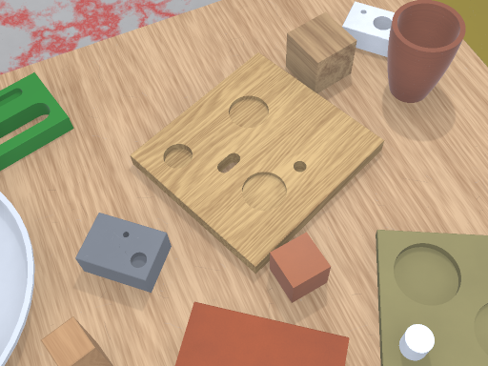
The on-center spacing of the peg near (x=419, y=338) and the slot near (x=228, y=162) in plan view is 22.0 cm.
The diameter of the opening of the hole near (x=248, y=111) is 3.8 cm.
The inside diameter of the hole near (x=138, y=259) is 1.4 cm.
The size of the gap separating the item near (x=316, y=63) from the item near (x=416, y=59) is 3.0 cm.
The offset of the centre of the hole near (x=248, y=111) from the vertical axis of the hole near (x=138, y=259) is 18.1 cm.
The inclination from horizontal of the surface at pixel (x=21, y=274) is 33°.
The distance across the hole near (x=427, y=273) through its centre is 5.4 cm.
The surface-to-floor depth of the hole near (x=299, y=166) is 1.4 cm.
